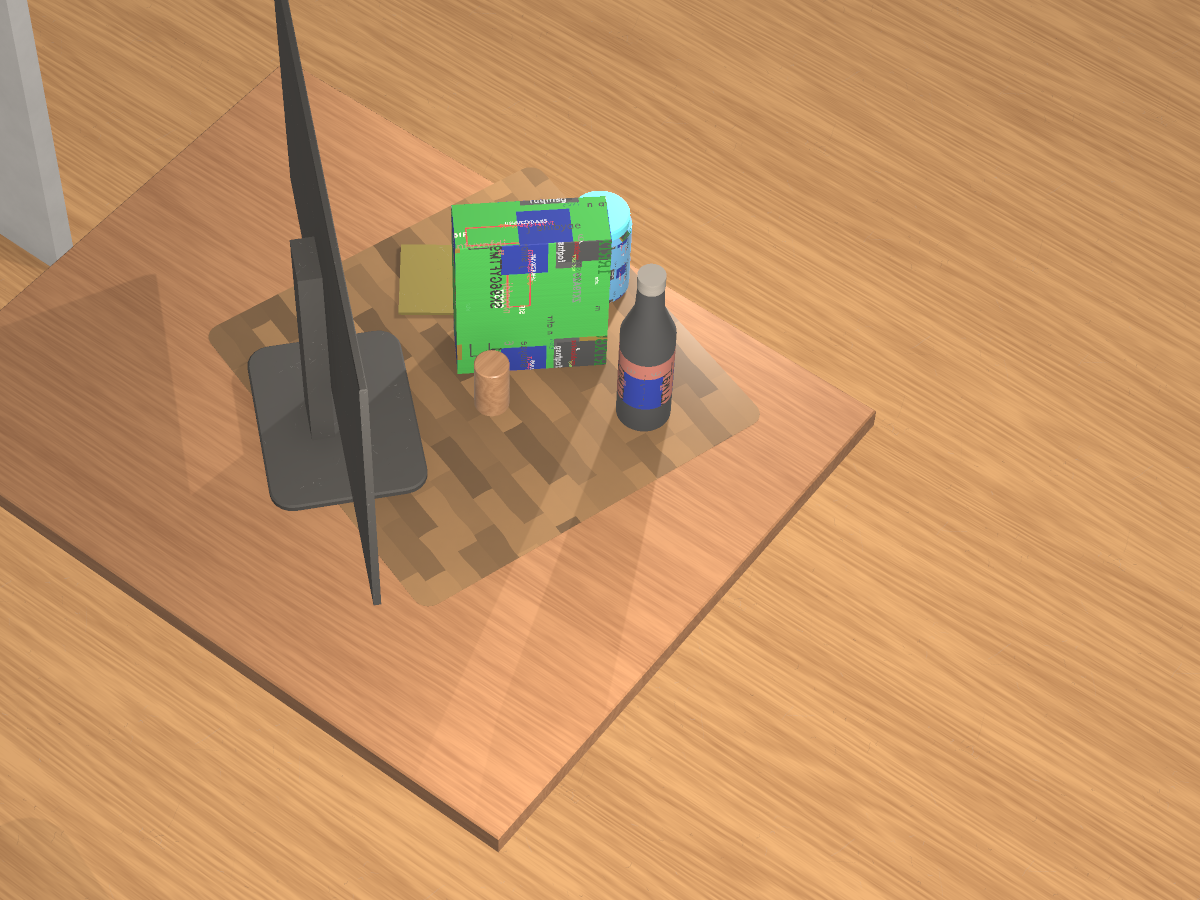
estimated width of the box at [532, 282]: 0.5 feet
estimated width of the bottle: 0.2 feet
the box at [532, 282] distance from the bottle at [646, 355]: 0.5 feet
